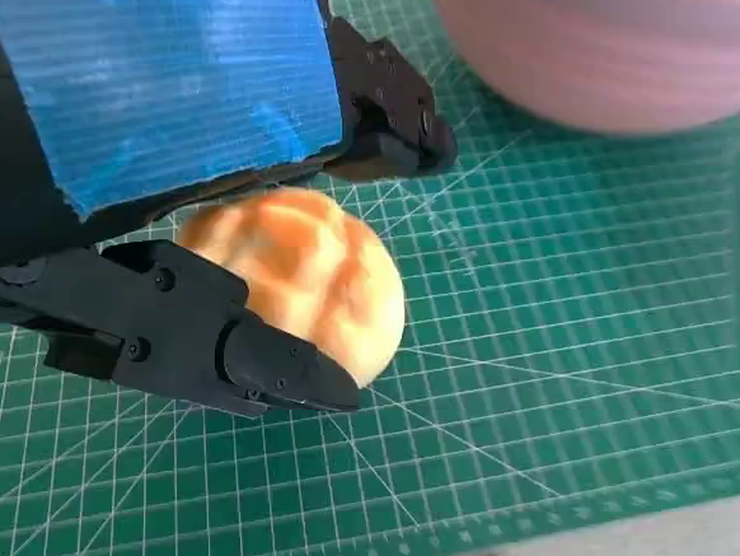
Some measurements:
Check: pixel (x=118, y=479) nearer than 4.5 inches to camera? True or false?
False
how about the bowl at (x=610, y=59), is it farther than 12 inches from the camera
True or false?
False
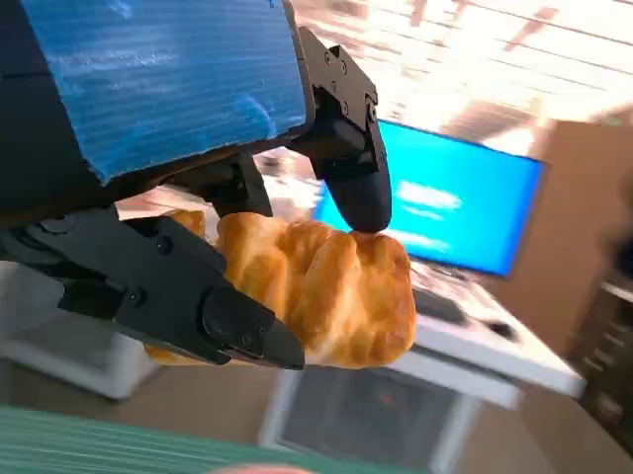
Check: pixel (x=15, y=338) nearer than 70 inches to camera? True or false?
True
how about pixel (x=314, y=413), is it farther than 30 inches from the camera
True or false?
True
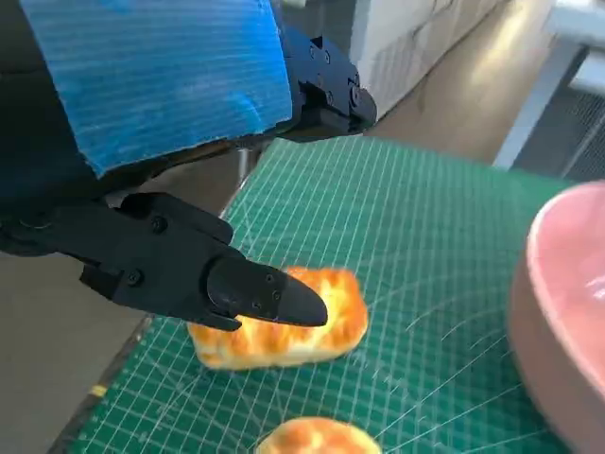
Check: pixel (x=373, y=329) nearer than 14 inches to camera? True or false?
True
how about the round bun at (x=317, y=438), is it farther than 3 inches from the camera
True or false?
True
